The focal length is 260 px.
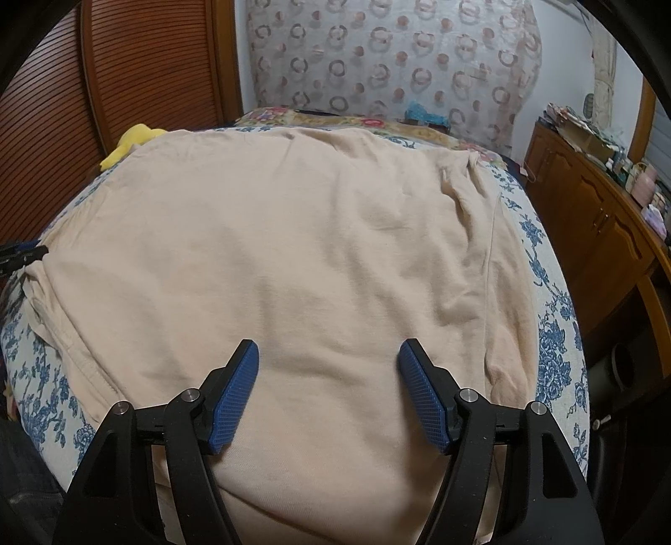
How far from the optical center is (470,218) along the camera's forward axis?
0.16 m

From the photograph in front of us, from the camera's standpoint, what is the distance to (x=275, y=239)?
0.17 meters

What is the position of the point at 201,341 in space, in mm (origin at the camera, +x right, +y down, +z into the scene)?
(-65, 33, 118)

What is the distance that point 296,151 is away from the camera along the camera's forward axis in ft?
0.88

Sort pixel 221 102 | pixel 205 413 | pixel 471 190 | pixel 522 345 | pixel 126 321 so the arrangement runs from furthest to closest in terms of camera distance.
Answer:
1. pixel 221 102
2. pixel 471 190
3. pixel 126 321
4. pixel 522 345
5. pixel 205 413

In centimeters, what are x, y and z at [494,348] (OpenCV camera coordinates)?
(8.3, 3.5, 10.7)

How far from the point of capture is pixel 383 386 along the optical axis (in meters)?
0.10

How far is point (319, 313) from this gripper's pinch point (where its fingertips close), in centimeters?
1.9

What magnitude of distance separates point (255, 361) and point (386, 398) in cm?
6.0

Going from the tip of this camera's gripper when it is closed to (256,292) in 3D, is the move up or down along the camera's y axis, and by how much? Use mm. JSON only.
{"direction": "up", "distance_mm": 28}

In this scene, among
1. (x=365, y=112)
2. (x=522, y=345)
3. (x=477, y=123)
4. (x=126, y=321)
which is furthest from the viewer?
(x=365, y=112)

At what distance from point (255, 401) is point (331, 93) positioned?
218.9 centimetres

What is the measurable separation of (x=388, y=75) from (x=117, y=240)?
203.3cm

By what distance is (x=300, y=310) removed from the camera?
132mm

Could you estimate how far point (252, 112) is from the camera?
1.24m

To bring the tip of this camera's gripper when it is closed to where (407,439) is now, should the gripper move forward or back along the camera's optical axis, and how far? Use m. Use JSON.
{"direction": "back", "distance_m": 0.042}

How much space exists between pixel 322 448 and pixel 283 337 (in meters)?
0.06

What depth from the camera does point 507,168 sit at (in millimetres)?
965

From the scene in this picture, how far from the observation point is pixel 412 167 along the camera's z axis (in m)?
0.24

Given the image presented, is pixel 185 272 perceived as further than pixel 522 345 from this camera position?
Yes

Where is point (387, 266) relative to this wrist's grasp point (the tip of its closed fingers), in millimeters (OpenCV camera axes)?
(33, -43, 17)

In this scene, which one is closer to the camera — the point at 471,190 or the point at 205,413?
the point at 205,413

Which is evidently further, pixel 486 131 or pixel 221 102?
pixel 486 131

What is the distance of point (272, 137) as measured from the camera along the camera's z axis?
11.79 inches

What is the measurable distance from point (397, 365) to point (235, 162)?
0.875 ft

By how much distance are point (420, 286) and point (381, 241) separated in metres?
0.04

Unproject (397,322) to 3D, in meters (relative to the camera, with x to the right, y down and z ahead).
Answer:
(0.034, 0.022, 0.125)
